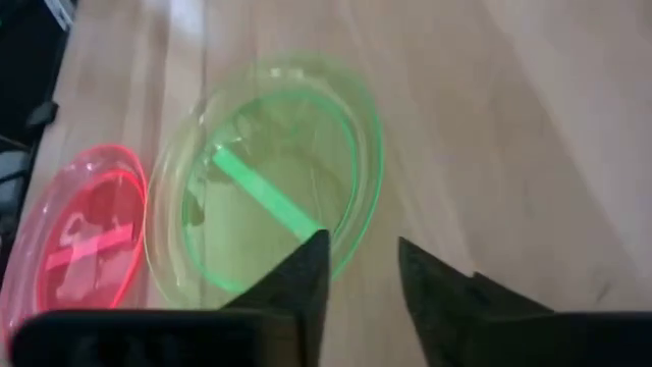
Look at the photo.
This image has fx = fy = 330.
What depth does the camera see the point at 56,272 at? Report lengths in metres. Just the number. 0.262
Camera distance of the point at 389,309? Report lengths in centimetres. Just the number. 14.1
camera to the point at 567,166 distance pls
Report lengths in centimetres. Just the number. 12.8
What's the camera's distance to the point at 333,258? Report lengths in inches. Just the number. 6.3
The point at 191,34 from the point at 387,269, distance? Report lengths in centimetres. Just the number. 26.4
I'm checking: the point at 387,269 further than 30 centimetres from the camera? no
